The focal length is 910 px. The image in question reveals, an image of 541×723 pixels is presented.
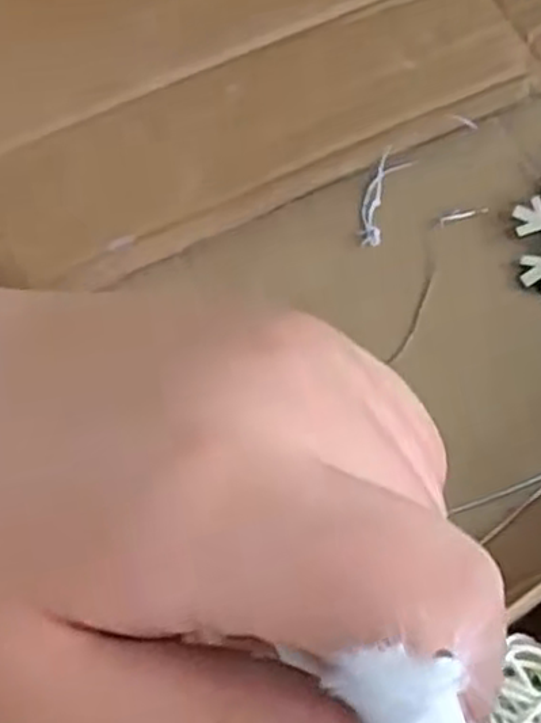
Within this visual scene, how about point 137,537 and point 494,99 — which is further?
point 494,99

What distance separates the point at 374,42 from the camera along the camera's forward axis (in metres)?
0.38

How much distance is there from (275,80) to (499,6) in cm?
10.6

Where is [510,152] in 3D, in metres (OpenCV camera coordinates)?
(0.098, -0.086, 0.362)

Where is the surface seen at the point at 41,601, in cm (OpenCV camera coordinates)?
(-2.9, 3.1, 12.1)

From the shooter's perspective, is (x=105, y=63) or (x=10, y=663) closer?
(x=10, y=663)

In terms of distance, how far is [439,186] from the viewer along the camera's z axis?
357 millimetres

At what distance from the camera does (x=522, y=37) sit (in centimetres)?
38.0

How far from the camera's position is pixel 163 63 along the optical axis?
380mm

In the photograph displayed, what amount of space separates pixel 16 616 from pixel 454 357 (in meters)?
0.23

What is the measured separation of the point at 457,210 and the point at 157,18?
5.82 inches

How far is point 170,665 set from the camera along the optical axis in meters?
0.13

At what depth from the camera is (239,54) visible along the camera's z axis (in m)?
0.38

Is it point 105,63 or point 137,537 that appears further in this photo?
point 105,63

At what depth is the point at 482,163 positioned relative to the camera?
1.182 ft

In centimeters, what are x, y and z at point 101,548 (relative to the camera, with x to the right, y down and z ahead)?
(-2.1, 2.4, 12.0)

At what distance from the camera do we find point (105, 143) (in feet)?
1.21

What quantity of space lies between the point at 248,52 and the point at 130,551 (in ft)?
0.99

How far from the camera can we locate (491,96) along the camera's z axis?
0.37m

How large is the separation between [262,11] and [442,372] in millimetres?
176

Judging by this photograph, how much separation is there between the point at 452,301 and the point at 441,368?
0.094ft
